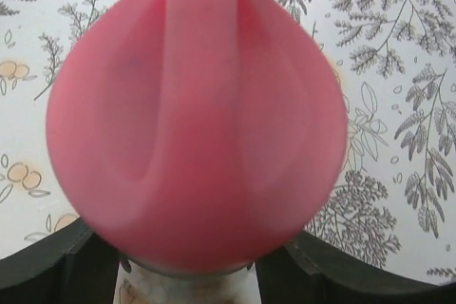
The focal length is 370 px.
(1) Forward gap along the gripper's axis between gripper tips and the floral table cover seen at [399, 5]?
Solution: Approximately 157 mm
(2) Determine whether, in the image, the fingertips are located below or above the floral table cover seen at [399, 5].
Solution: Below
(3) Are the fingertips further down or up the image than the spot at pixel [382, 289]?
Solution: Up
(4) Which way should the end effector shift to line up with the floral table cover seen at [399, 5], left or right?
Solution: Right
